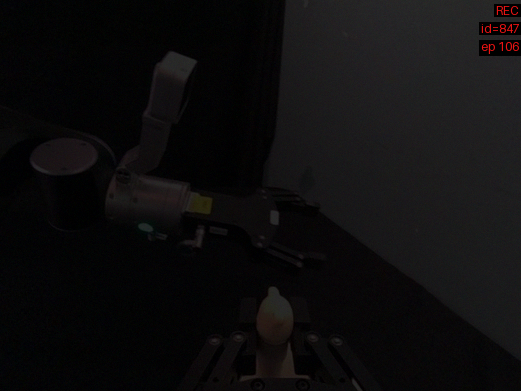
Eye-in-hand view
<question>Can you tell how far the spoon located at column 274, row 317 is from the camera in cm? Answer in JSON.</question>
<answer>{"result_cm": 14.0}</answer>
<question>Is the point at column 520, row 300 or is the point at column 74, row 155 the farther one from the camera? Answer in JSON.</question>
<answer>{"result": "point at column 520, row 300"}</answer>
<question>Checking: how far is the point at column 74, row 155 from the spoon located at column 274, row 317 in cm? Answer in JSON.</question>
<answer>{"result_cm": 27.9}</answer>
